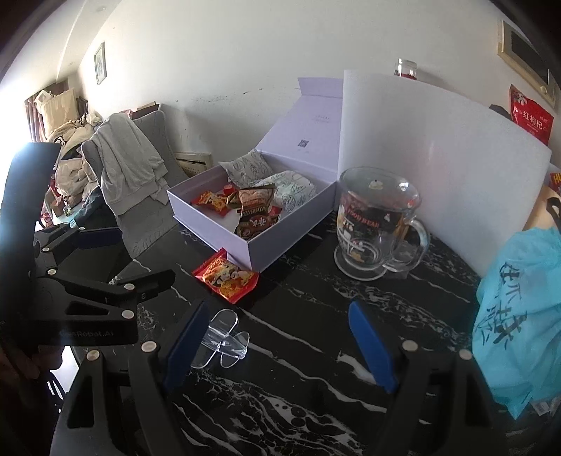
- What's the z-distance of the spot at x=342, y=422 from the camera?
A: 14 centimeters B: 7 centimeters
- A
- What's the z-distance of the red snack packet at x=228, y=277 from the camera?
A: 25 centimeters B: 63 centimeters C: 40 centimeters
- A
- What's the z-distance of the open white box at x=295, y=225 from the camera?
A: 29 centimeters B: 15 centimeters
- A
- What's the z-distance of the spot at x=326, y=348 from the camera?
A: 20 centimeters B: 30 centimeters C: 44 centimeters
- A
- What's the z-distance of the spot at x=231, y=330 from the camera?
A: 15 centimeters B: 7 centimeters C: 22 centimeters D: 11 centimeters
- C
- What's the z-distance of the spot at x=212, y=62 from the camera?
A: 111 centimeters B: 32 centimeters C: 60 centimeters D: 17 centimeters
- C
